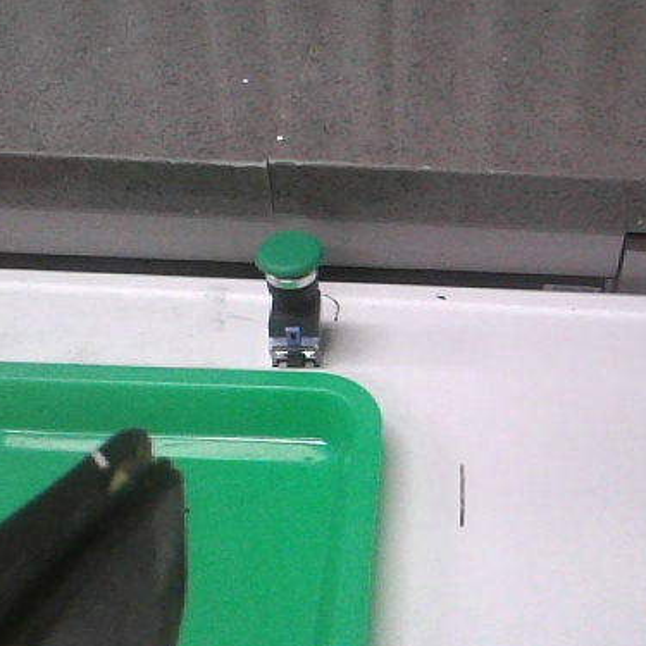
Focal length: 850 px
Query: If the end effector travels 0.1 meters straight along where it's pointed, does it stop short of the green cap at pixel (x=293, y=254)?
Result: Yes
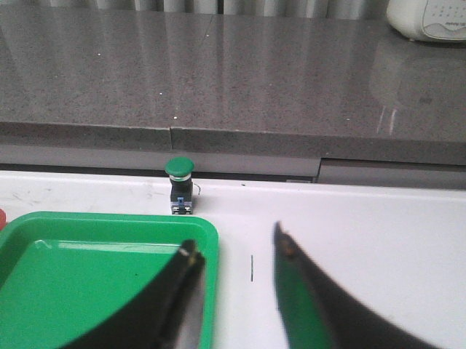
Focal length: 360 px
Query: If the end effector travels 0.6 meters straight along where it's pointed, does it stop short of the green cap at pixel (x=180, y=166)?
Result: No
